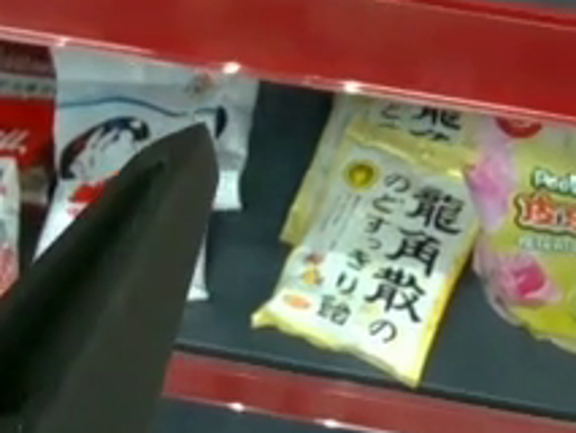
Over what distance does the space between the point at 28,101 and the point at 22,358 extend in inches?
28.02

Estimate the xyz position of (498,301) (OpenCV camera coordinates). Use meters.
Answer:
(0.154, 0.064, 0.638)

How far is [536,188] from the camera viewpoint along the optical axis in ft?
1.776

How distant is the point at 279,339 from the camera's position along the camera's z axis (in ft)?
2.206

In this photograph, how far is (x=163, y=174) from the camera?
114 mm

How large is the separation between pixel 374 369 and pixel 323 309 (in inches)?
2.25

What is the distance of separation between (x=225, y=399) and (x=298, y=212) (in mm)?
151

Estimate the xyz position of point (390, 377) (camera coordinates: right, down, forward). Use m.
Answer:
(0.075, 0.117, 0.643)

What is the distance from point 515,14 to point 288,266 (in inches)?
16.58

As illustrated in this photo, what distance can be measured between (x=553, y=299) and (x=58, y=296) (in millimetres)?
540

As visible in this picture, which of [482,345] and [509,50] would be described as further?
[482,345]

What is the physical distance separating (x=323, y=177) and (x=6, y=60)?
32.4cm

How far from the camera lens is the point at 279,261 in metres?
0.702

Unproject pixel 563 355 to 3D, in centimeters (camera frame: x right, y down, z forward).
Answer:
(20.1, 10.4, 62.9)

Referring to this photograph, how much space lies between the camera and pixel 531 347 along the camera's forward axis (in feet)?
2.086

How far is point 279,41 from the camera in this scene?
0.997ft

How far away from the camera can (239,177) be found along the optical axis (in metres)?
0.728

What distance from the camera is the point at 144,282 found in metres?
0.104

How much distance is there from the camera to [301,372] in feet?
2.163
